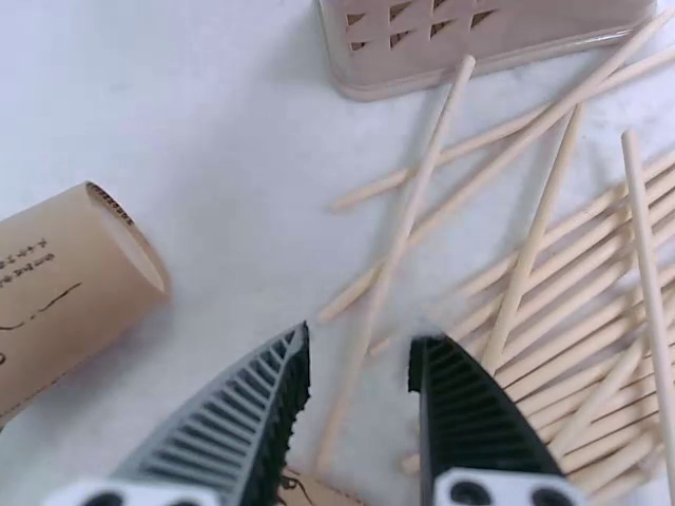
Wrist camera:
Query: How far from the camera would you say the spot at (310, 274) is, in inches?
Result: Approximately 7.6 inches.
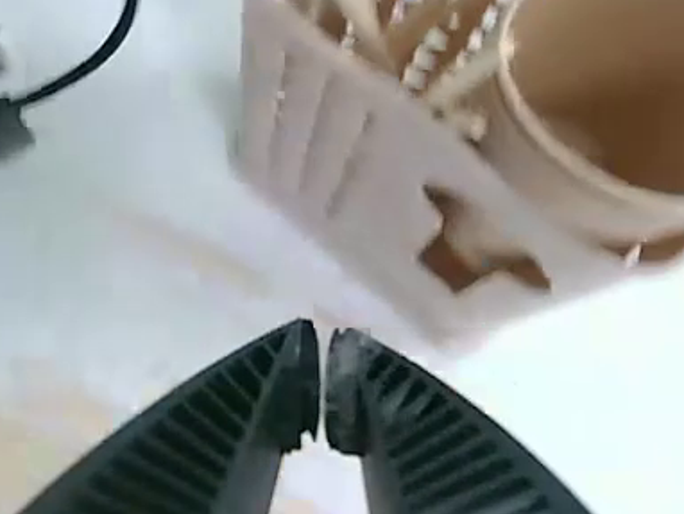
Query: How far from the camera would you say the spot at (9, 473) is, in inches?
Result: Approximately 12.7 inches.
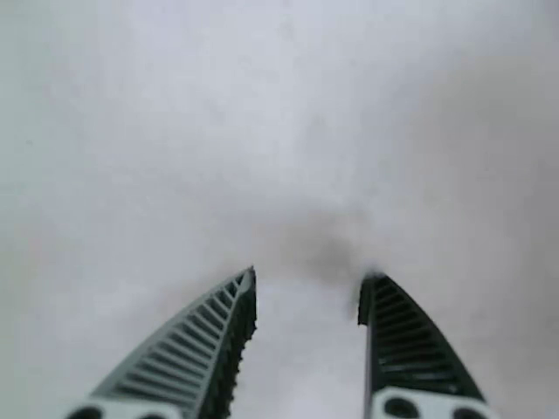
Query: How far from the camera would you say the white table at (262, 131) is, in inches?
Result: Approximately 4.4 inches.
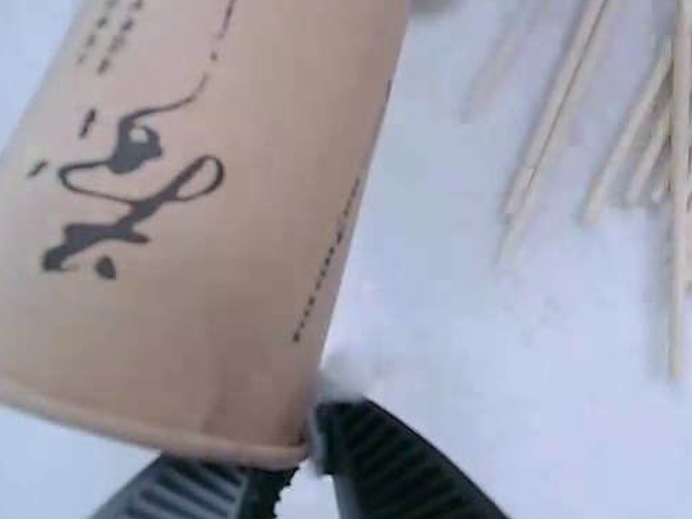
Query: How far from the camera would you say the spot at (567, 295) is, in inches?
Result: Approximately 10.4 inches.
